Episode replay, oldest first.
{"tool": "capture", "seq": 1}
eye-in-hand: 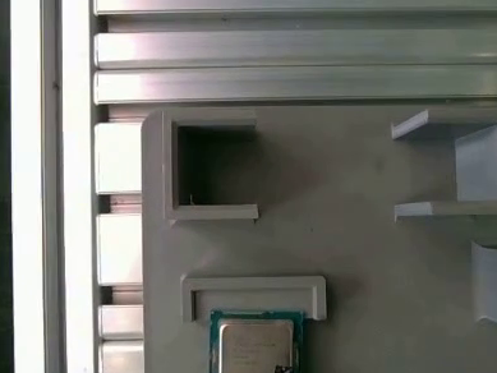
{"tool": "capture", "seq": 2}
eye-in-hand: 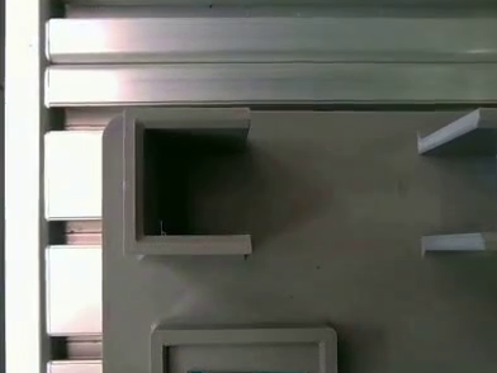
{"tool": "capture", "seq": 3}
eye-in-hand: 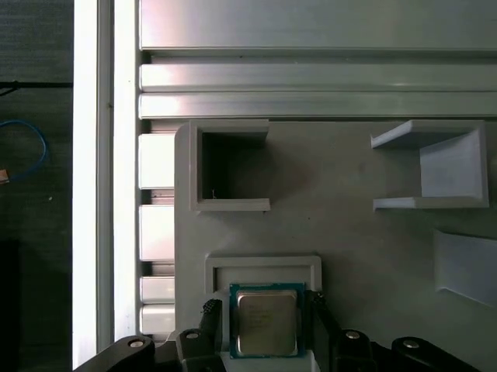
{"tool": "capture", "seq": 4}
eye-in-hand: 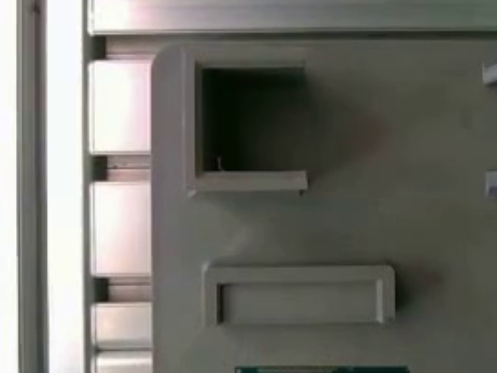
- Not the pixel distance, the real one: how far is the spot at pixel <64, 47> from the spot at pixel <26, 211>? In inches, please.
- Roughly 2.2 inches.
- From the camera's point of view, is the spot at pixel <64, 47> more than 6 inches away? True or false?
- true
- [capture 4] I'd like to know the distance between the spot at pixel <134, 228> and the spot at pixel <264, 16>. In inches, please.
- Somewhere around 3.2 inches.
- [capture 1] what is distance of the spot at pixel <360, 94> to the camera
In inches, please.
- The spot at pixel <360, 94> sits about 8.9 inches away.
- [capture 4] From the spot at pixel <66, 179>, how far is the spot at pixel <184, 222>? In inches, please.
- It's about 1.7 inches.
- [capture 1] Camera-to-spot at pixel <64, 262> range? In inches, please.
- Its depth is about 8.7 inches.
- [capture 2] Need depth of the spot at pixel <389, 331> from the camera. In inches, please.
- The depth is 6.6 inches.
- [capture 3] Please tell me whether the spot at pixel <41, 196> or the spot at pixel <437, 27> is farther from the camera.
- Farther: the spot at pixel <41, 196>
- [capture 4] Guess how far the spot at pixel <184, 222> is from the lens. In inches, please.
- Around 9.2 inches.
